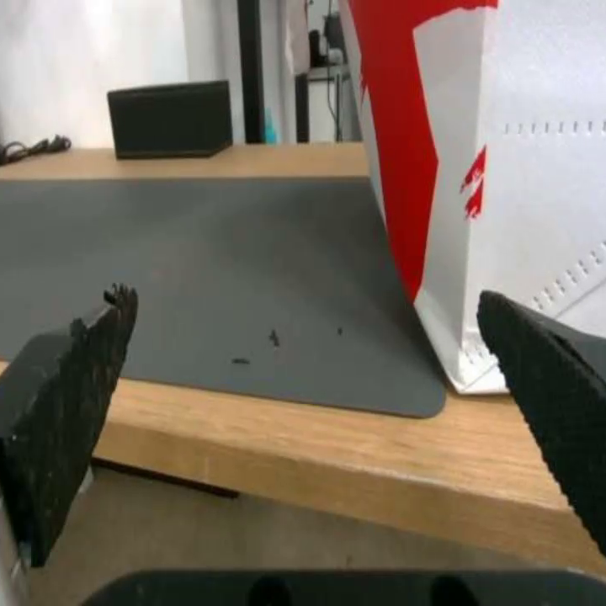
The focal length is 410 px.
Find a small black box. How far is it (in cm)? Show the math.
Position in the image: (177, 120)
Edge pixels: (112, 127), (230, 117)
Size in the image = sqrt((230 - 112)^2 + (127 - 117)^2) = 118 px
Real size: about 22.8 cm
Depth = focal length * real size / size in the image = 410 * 22.8 / 118 = 79.2 cm
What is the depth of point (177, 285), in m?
0.359
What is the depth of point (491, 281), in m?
0.221
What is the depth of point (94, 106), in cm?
92.5
